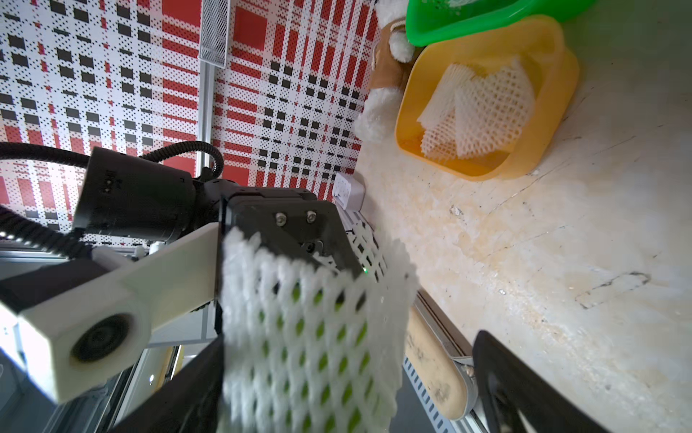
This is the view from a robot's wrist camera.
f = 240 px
* **TCP to the yellow tray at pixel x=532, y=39 along tool axis (mm):** 257
* **gripper lateral delta to the yellow tray (mm; positive means right):** 199
